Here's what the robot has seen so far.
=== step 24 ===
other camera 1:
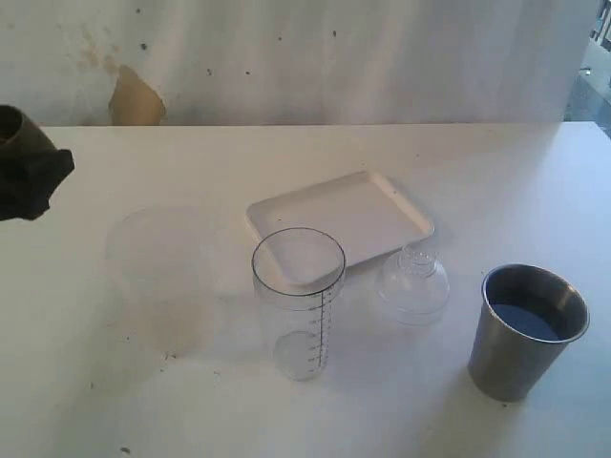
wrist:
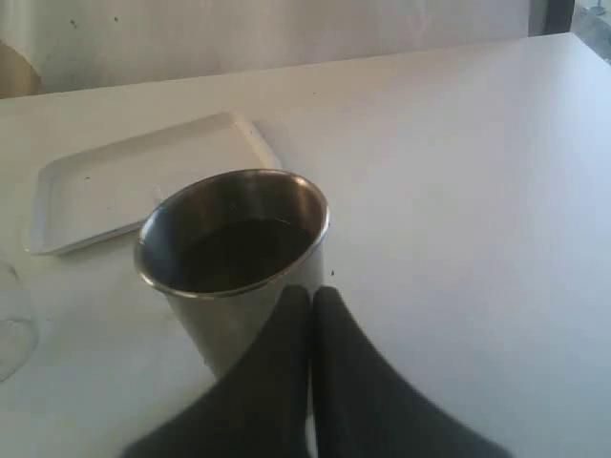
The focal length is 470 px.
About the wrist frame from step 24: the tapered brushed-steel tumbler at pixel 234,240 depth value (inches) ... 10.3
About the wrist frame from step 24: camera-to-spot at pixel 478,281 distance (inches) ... 13.0
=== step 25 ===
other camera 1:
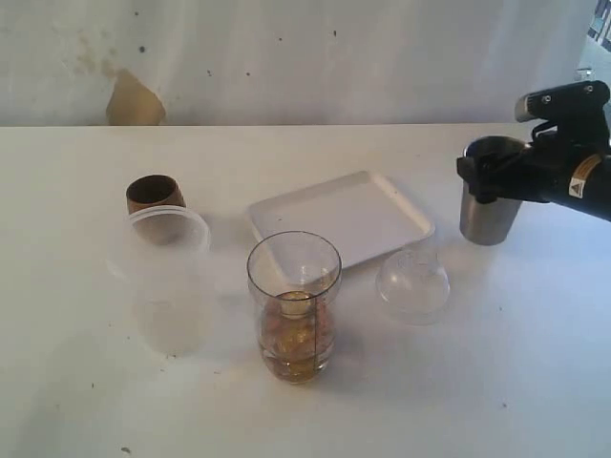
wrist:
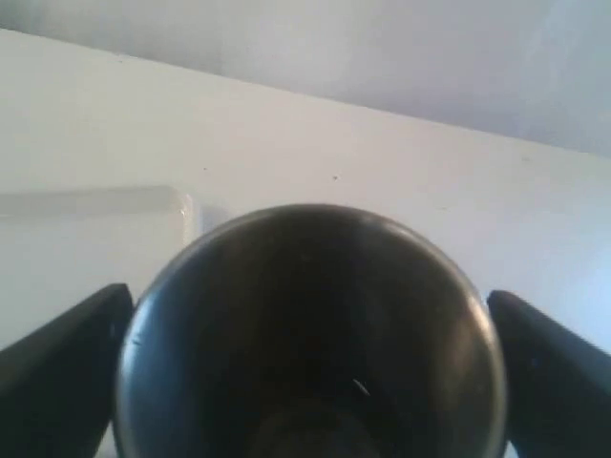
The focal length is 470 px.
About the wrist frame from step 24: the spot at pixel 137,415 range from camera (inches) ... 11.2
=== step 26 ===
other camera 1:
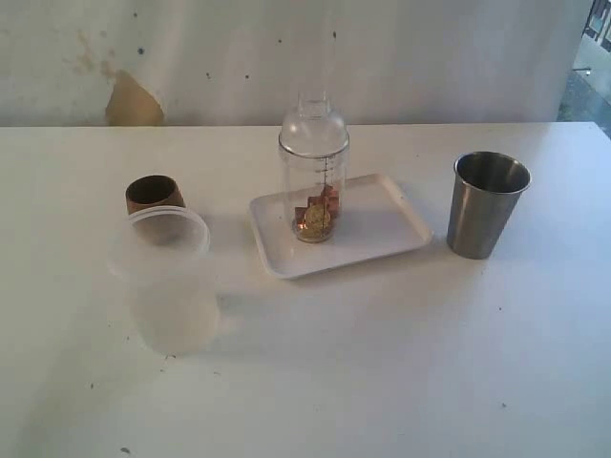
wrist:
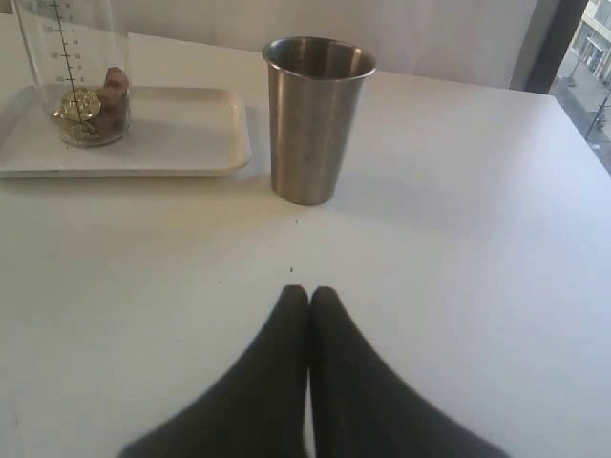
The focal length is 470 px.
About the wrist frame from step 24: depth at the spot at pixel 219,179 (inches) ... 9.9
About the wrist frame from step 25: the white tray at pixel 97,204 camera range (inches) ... 12.4
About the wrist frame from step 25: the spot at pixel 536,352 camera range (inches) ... 3.9
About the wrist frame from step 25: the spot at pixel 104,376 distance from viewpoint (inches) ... 4.2
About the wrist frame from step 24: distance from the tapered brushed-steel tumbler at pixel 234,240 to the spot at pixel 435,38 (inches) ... 22.0
